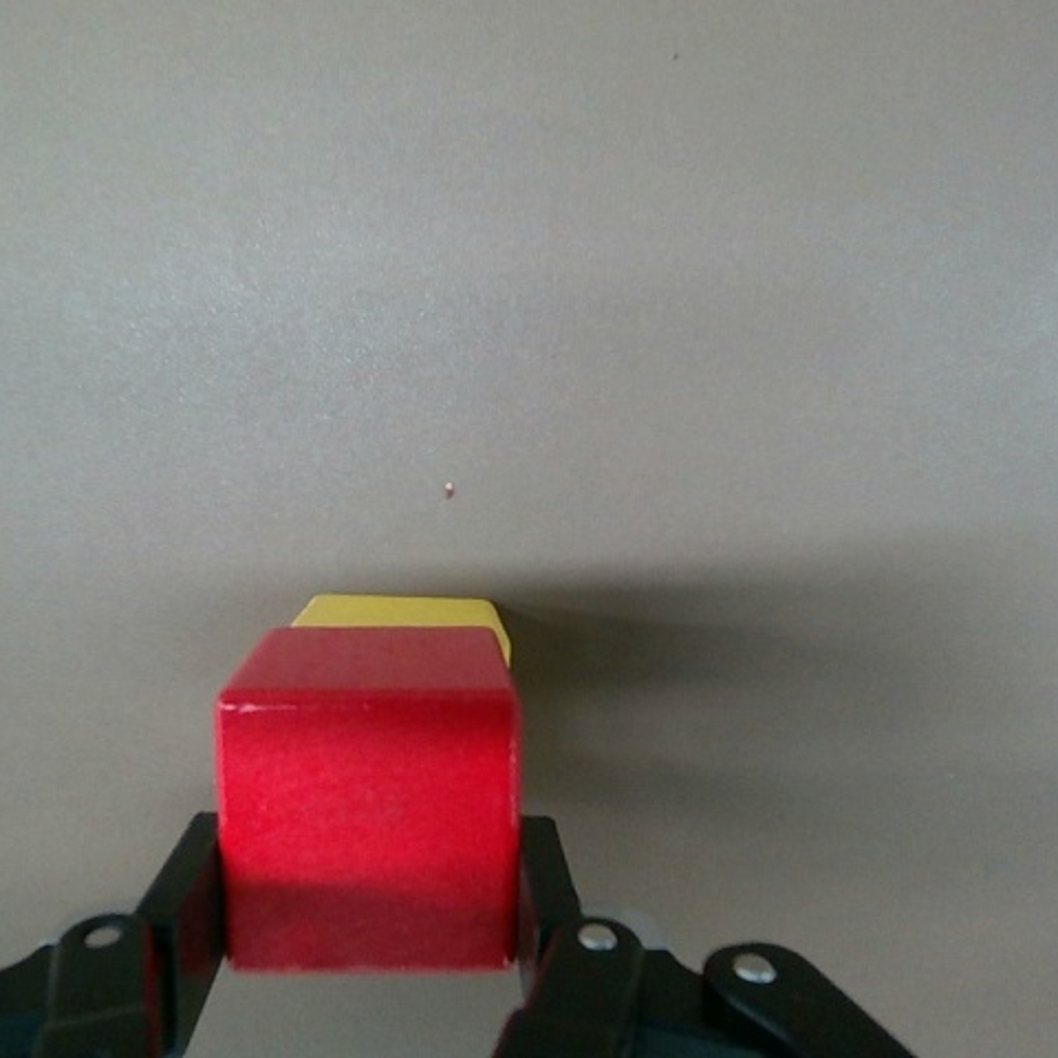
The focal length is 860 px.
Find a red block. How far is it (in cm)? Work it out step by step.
Position in the image: (366, 739)
Edges: (221, 797), (516, 797)
Size in the image = 516 - 221 = 295 px
True size ≈ 4.7 cm
Distance = focal length × true size / size in the image = 860 × 4.7 / 295 = 13.7 cm
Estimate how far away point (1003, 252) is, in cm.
22.1
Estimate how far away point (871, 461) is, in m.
0.227
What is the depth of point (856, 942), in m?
0.242
